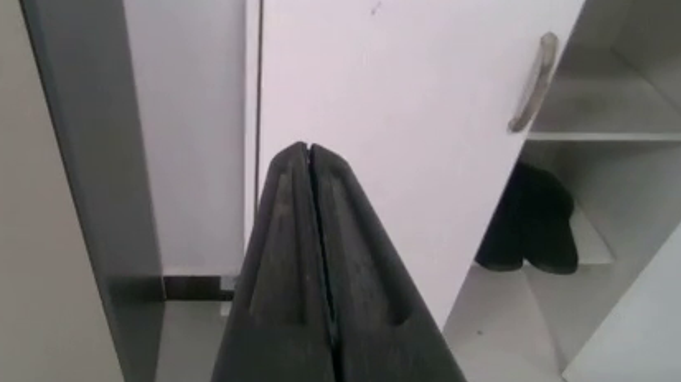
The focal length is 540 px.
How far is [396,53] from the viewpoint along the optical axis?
1.682 feet

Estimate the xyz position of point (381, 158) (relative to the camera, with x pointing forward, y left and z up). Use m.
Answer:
(0.600, -0.042, 0.035)

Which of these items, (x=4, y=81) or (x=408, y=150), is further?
(x=408, y=150)

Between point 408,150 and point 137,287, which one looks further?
point 137,287

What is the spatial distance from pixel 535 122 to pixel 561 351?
0.510 metres

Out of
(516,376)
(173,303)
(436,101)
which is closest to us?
(436,101)

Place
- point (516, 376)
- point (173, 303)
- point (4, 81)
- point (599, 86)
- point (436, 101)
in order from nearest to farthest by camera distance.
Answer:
point (4, 81), point (436, 101), point (599, 86), point (516, 376), point (173, 303)

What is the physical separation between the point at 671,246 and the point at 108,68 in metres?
0.785

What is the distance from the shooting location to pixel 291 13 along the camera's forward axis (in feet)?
1.536

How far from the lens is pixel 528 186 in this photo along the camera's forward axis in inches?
38.17

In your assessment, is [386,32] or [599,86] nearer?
[386,32]

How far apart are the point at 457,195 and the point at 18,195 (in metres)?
0.497

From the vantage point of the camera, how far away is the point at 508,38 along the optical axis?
522mm

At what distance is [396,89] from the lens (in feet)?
1.775

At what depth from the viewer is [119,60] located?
2.397ft

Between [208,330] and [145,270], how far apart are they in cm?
28.8

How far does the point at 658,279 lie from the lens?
32.51 inches

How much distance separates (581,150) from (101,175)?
77.5cm

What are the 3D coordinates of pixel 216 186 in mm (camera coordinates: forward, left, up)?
(1024, 238, 8)

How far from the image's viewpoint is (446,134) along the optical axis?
590mm

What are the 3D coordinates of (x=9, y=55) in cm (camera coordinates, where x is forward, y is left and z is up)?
(45.1, 29.7, 12.2)

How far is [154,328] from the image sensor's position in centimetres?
107.3

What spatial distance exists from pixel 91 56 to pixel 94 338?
1.374ft
